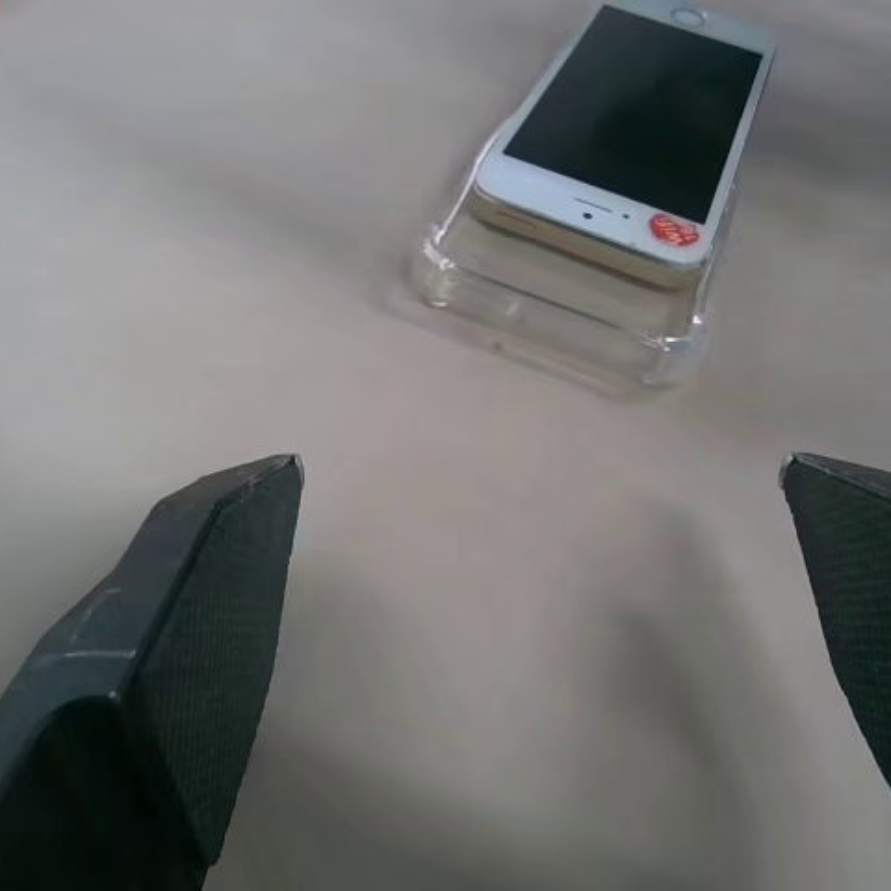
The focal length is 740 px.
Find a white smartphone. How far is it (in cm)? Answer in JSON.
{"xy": [611, 167], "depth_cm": 16.9}
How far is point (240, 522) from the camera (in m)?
0.077
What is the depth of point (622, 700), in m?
0.106
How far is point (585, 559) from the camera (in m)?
0.121
